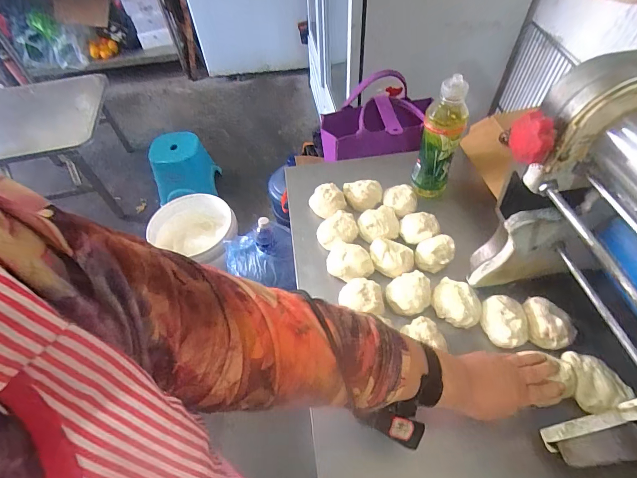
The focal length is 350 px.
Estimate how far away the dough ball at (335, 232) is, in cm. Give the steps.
Endpoints: (316, 236), (356, 222)
True span ~ 7.8 cm
Span in the image = sqrt((356 - 316)**2 + (236 - 222)**2) = 42 px
Distance from the camera = focal length * true span / span in the image = 350 * 7.8 / 42 = 65.0 cm
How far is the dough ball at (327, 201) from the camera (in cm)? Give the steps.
Endpoints: (310, 208), (342, 191)
True span ~ 7.0 cm
Span in the image = sqrt((342 - 310)**2 + (208 - 191)**2) = 36 px
Distance from the camera = focal length * true span / span in the image = 350 * 7.0 / 36 = 68.1 cm
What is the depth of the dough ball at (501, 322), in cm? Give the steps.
Endpoints: (504, 295), (504, 348)
True span ~ 7.9 cm
Span in the image = 348 - 295 = 53 px
Distance from the camera = focal length * true span / span in the image = 350 * 7.9 / 53 = 52.2 cm
